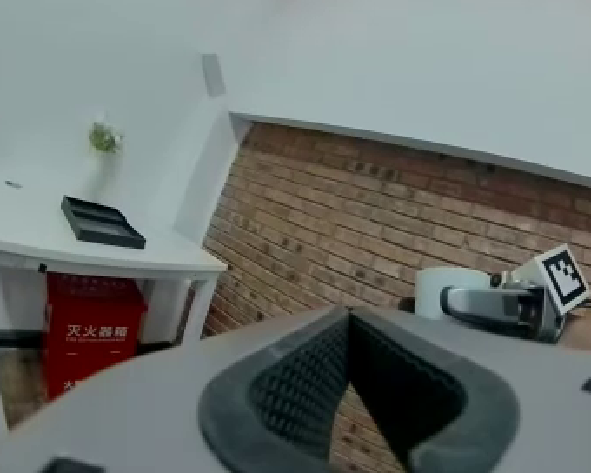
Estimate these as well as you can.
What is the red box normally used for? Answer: Storing fire extinguishers
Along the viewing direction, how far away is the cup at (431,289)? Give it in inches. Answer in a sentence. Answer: Looking through the camera, the cup at (431,289) is about 9.6 in away.
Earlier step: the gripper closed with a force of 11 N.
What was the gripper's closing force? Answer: The gripper closed with a force of 11 N.
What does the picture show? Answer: A tilted wrist-camera view shows dark gripper fingers over a pale surface, with another gripper by a white cup, a brick wall, and a white table with a black tray beside a red box.
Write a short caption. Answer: Robot grippers at work in a room with a brick wall.
